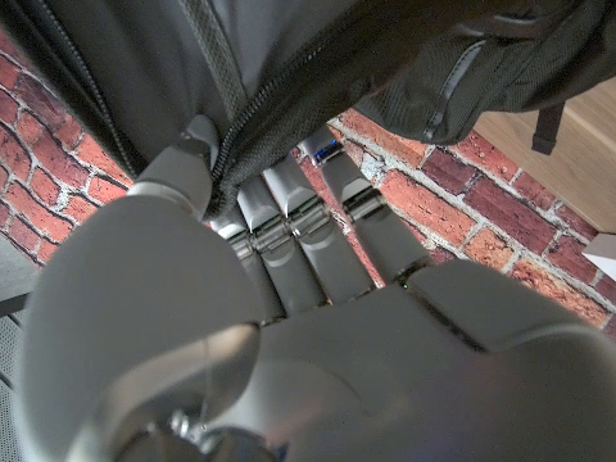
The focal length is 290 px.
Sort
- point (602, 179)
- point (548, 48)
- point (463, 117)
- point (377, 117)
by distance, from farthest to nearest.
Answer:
point (602, 179) → point (377, 117) → point (463, 117) → point (548, 48)

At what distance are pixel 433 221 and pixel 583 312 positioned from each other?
31.4 cm

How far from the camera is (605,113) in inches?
14.71

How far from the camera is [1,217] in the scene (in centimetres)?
60.6

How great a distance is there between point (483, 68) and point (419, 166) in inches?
15.14

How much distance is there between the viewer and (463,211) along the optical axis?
590mm

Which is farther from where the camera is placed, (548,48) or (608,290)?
(608,290)

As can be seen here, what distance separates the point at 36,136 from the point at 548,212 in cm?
108.4

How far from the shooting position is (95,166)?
577mm

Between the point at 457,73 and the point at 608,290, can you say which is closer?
the point at 457,73

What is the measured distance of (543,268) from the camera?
1.977 ft

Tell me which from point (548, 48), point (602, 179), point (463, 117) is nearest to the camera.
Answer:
point (548, 48)

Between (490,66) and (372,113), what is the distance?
0.315 feet

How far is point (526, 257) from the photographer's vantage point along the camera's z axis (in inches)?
23.68

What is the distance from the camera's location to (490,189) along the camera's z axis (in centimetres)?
58.4

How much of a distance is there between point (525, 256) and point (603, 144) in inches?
9.51

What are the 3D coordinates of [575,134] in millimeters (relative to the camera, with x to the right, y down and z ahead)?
(347, -117, 427)

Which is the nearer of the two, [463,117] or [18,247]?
[463,117]

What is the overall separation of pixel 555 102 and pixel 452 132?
6.3cm

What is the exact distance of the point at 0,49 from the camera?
0.610 meters

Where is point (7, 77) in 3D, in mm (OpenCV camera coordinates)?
(-732, -344, 615)

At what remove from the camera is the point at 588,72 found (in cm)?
19.7

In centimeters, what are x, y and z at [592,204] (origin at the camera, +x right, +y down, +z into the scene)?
(45.1, -3.8, 52.3)
